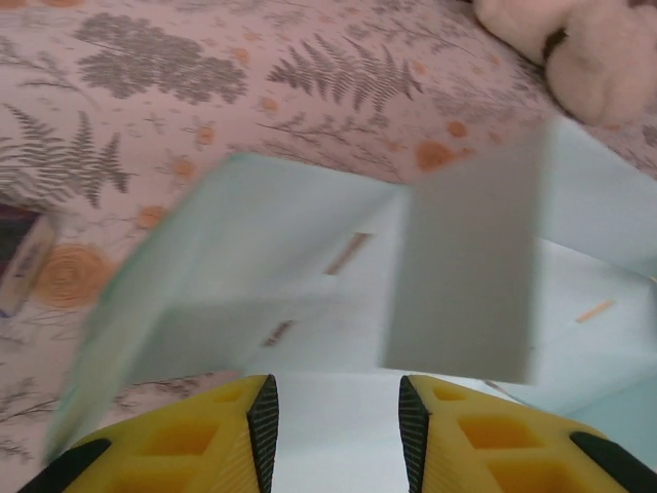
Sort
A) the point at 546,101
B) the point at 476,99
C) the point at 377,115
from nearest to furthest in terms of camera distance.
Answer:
1. the point at 377,115
2. the point at 476,99
3. the point at 546,101

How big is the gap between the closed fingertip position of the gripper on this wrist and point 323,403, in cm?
13.5

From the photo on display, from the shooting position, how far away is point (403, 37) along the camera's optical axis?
0.430 meters

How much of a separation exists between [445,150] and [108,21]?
30.1 cm

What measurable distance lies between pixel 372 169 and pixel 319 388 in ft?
0.600

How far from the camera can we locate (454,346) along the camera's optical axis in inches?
2.95

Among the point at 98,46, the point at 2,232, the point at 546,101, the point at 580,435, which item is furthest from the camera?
the point at 546,101

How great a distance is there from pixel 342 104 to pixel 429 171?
0.097 m

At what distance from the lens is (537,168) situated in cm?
6.9

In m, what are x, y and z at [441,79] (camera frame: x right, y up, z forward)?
(0.115, 0.175, 0.417)

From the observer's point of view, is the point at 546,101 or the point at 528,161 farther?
the point at 546,101

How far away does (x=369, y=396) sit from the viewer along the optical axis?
22.6 cm

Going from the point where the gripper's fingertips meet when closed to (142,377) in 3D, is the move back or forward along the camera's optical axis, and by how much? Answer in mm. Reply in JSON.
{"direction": "forward", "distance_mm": 117}

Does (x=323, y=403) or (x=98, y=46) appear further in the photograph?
(x=98, y=46)

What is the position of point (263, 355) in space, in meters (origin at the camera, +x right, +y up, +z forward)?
(-0.037, -0.058, 0.215)

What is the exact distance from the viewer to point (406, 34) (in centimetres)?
43.4

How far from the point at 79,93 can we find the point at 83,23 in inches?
2.88

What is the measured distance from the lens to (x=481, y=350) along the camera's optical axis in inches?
2.74

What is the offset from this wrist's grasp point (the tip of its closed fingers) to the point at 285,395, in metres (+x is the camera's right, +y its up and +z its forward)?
(-0.027, -0.046, 0.121)

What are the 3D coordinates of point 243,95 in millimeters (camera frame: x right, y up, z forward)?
(-72, 123, 323)

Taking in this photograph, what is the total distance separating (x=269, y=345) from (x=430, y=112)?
0.932 feet

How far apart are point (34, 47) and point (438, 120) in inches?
13.06

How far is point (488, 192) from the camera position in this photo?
7.7cm

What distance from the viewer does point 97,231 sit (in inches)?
9.42

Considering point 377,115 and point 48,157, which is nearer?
point 48,157

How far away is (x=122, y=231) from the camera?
9.61 inches

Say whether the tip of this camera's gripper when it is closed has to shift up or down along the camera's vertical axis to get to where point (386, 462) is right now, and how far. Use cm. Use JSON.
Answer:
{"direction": "down", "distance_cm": 8.5}
